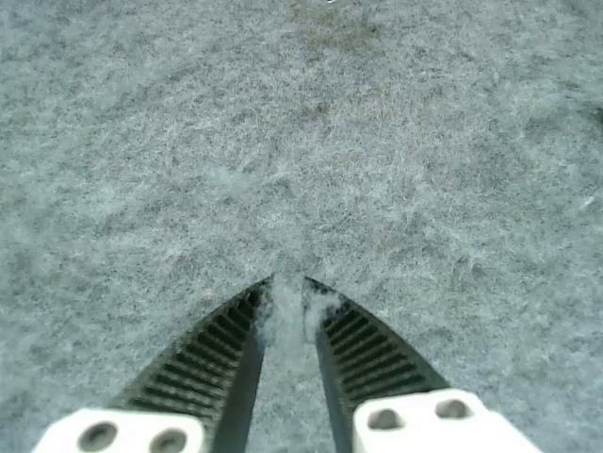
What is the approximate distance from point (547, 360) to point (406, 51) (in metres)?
0.146

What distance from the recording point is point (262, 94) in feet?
0.623

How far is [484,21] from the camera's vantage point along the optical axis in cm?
21.2

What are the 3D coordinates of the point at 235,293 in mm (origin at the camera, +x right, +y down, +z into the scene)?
(-25, 26, 162)

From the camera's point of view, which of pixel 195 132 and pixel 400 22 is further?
pixel 400 22

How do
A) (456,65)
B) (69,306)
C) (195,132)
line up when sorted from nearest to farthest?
(69,306)
(195,132)
(456,65)

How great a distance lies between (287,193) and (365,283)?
48 mm

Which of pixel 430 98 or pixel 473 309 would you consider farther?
pixel 430 98

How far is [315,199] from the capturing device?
17.6 centimetres

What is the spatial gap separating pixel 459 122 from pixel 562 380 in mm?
112

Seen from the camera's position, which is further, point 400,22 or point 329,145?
point 400,22

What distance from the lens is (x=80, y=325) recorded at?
154 mm

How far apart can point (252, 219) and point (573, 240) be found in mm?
133

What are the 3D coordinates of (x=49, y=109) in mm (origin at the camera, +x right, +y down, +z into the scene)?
(-106, -49, 180)

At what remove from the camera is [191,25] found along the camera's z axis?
0.199 meters

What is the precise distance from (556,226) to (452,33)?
0.104 m

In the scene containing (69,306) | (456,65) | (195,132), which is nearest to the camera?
(69,306)

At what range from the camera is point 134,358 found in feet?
0.498

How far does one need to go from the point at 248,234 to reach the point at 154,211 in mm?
38

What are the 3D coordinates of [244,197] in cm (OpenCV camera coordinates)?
(-2.3, -1.1, 17.4)

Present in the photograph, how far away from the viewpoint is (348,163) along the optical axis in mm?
182

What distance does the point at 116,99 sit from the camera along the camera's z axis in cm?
18.4

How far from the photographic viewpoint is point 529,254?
17.4 centimetres
